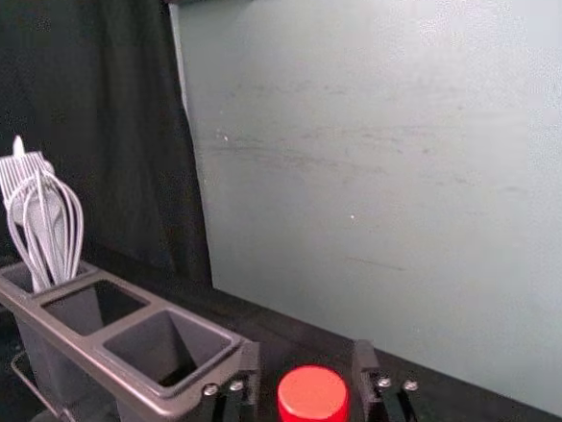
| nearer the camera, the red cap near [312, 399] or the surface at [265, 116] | the red cap near [312, 399] |
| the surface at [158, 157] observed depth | 0.91 m |
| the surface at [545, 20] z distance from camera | 0.49 m |
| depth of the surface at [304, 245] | 0.84 m |
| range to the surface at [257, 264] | 0.94 m |
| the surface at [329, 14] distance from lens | 0.66 m |
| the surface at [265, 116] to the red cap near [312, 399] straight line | 0.70 m |
